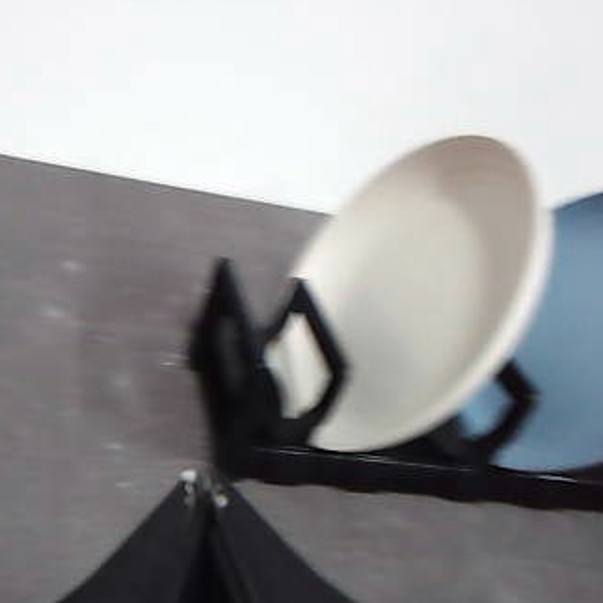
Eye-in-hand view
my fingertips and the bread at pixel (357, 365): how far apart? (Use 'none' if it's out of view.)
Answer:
none
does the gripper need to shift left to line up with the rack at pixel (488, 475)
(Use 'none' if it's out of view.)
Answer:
no
